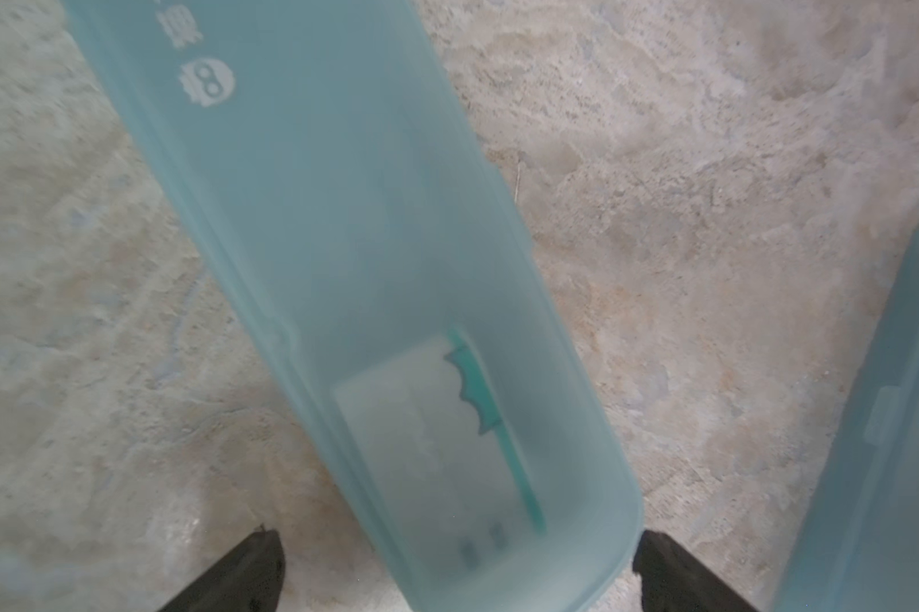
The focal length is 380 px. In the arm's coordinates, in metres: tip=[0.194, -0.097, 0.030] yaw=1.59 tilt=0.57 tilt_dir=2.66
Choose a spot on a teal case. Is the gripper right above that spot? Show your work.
Teal case: at (271, 75)
Where the gripper would land: (440, 504)
Offset right in the image ≈ -0.048 m
Offset up in the image ≈ 0.115 m
Image right, in the arm's axes = (cos(yaw), sin(yaw)) = (cos(1.59), sin(1.59)) = (-0.019, 1.000)
Image up, in the arm's axes = (-sin(yaw), cos(yaw)) = (-1.000, -0.019)
Move = offset right × image right + offset up × image up = -0.048 × (-0.019, 1.000) + 0.115 × (-1.000, -0.019) = (-0.114, -0.050) m
Target = tip + move = (0.194, -0.097) + (-0.114, -0.050) = (0.080, -0.147) m
Distance to move = √((-0.114)² + (-0.050)²) = 0.124 m
Lined up (within 0.02 m)? 0.124 ≥ 0.02, so no
